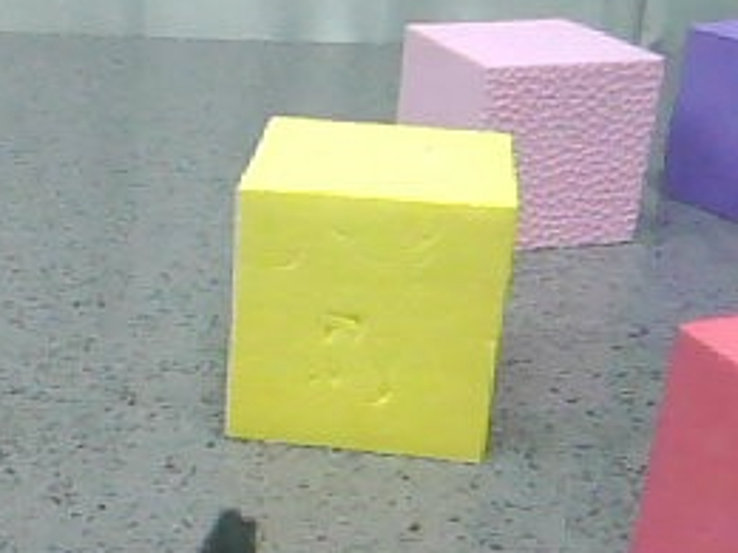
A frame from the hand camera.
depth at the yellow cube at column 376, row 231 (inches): 12
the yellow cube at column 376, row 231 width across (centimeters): 6
